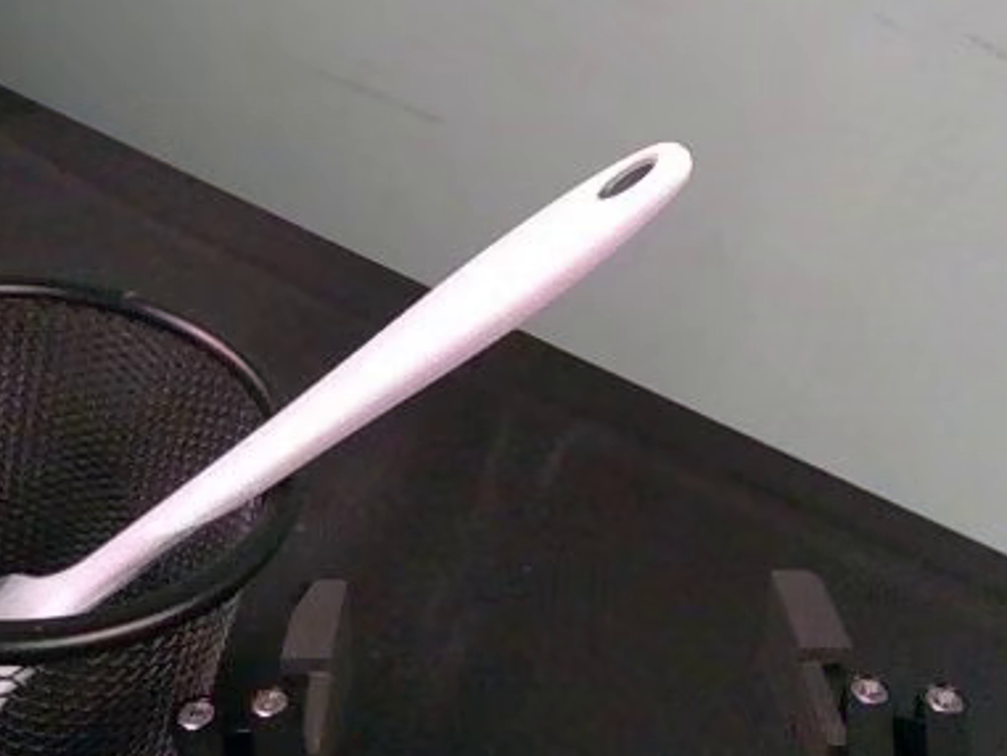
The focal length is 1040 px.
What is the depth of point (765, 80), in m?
0.672
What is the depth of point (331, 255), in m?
0.439
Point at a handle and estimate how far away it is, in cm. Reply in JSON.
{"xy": [532, 265], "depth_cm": 16.4}
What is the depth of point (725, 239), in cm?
71.9
